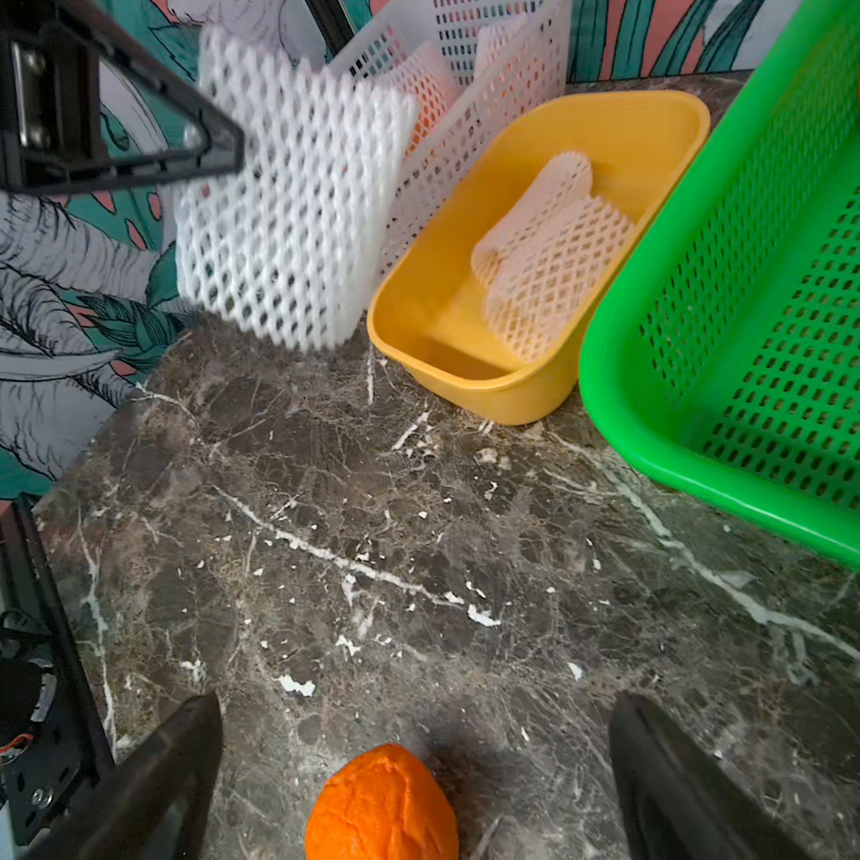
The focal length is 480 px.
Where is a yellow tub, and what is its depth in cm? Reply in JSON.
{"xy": [639, 132], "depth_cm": 35.6}
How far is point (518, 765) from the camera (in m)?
0.245
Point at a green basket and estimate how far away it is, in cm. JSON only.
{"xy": [844, 356], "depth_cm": 25.8}
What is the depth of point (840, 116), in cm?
29.4
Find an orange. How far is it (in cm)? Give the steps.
Pixel: (381, 813)
Opposite edges: (317, 801), (447, 801)
Size in the image = 447 - 317 = 130 px
True size ~ 5.9 cm
Depth = focal length * true size / size in the image = 480 * 5.9 / 130 = 21.8 cm
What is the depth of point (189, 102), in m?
0.176
